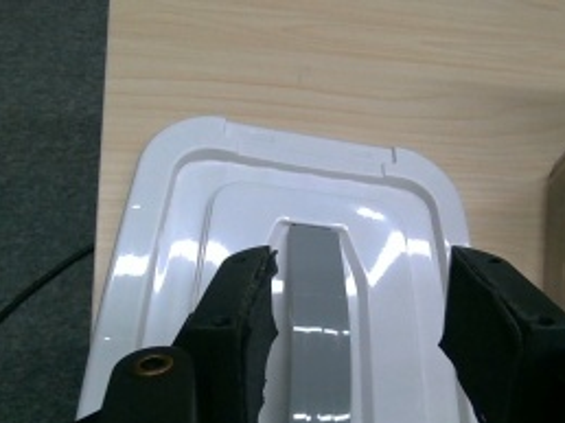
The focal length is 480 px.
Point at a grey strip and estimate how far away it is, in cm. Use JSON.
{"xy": [320, 336], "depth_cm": 19.3}
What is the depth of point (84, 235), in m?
0.827
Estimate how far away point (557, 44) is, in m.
0.377
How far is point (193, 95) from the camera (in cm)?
26.1
